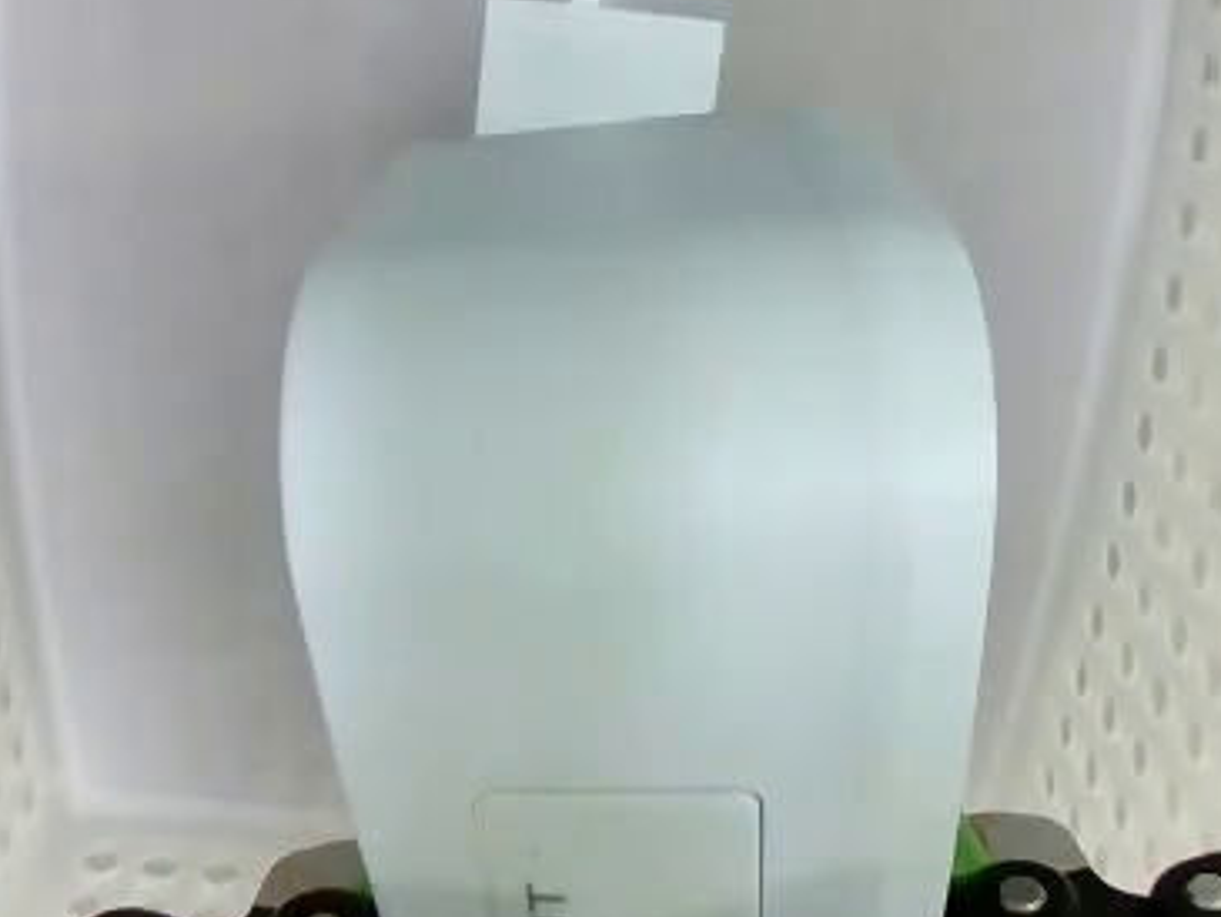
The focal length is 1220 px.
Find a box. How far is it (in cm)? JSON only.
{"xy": [239, 75], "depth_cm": 17.3}
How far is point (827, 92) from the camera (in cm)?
17.6
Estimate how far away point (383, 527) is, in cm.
7.8
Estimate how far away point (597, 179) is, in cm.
9.8
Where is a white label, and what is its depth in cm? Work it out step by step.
Pixel: (600, 68)
Opposite edges: (480, 62), (723, 39)
Apparent size = sqrt((723 - 480)^2 + (62 - 39)^2) = 244 px
Actual size: about 3.6 cm
Depth = focal length * actual size / apparent size = 1220 * 3.6 / 244 = 18.0 cm
